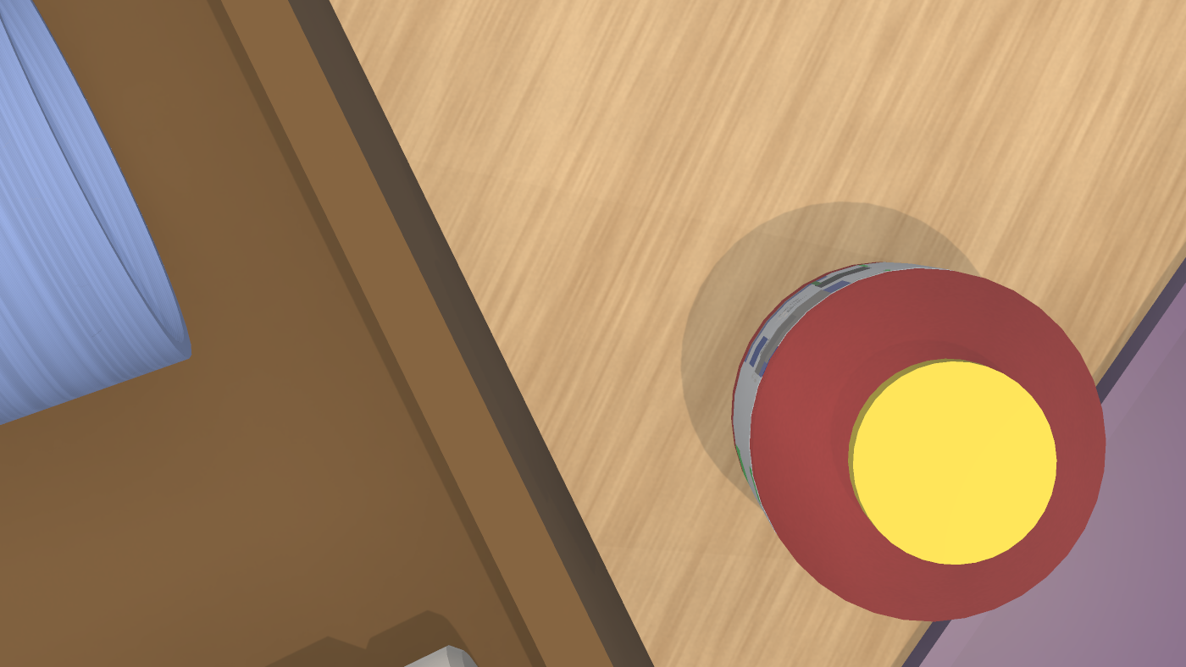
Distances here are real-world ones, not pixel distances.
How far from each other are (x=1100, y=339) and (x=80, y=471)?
0.189 m

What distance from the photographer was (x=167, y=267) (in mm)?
829

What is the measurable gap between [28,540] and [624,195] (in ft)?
0.414

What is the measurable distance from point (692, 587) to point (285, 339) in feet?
0.287

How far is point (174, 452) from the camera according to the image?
83.0 centimetres

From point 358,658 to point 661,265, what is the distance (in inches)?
3.58

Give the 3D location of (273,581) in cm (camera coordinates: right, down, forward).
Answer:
(-5.9, 4.5, 83.0)

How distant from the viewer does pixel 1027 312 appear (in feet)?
2.337

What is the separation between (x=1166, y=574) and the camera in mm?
830

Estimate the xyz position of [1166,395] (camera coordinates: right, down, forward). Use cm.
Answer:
(10.5, 1.1, 82.9)

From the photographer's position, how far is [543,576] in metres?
0.663

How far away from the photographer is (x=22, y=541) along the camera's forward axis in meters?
0.830

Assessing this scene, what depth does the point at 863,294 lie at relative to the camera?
71.3cm

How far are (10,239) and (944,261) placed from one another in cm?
18.1

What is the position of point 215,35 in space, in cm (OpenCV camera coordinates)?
(-6.9, -5.5, 82.8)

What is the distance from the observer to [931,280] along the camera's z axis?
713 millimetres

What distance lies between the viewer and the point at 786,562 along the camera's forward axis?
833 millimetres

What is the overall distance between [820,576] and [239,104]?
17.1cm
